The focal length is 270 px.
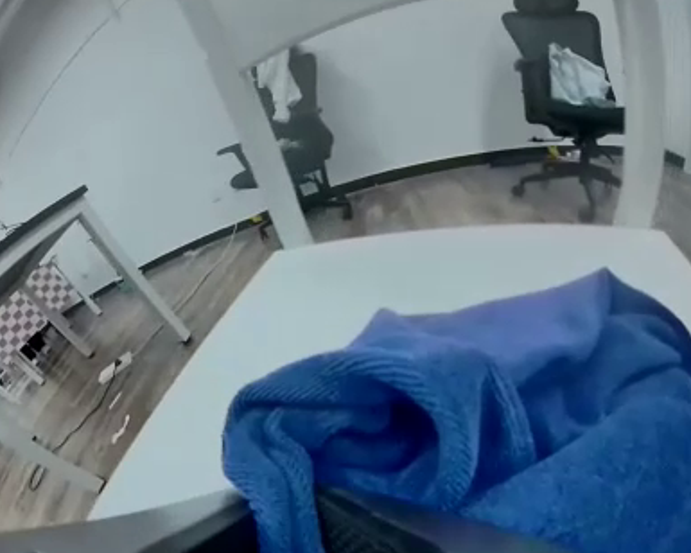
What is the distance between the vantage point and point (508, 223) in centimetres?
113.1

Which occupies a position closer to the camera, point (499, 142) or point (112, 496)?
point (112, 496)

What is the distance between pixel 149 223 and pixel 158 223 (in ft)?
0.345

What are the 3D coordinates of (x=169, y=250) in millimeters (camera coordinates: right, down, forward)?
(-1697, -334, 2378)

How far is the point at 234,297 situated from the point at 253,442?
129.4cm

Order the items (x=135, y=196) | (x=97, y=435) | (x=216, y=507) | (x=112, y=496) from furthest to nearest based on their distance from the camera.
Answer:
(x=135, y=196) > (x=97, y=435) > (x=112, y=496) > (x=216, y=507)

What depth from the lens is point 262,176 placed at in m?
0.273

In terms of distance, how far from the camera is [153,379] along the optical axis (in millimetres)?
906

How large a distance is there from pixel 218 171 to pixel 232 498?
7.749 ft

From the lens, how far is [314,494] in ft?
0.251

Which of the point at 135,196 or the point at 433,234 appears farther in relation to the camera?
the point at 135,196

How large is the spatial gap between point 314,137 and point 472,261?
159.7cm

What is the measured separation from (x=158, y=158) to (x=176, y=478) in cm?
255.6

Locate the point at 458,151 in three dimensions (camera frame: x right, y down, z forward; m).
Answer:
(0.806, -0.905, 1.925)

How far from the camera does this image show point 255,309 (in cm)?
23.1

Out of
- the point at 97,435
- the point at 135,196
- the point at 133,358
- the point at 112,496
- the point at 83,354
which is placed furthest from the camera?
the point at 135,196

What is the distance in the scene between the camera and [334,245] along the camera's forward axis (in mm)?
290

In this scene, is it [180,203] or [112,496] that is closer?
[112,496]

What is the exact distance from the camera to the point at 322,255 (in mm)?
278

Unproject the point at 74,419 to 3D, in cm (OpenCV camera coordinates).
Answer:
(-136.1, 63.9, 82.1)

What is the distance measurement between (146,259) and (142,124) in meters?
1.329

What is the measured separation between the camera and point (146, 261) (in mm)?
2422

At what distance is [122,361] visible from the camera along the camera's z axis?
107.6cm
